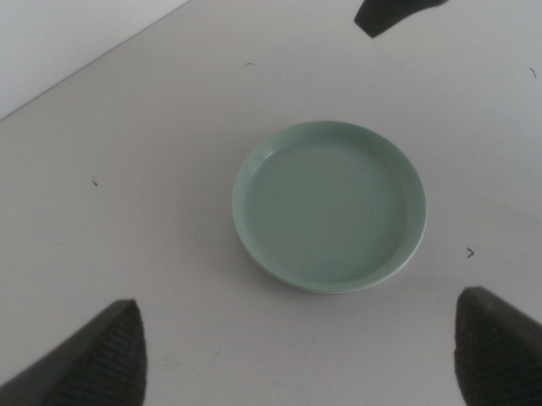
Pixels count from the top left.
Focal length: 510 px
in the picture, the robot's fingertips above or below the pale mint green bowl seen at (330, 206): Below.
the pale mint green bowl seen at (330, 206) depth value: 53 centimetres.
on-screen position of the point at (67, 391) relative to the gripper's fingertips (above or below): Below.
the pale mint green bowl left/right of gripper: Right.
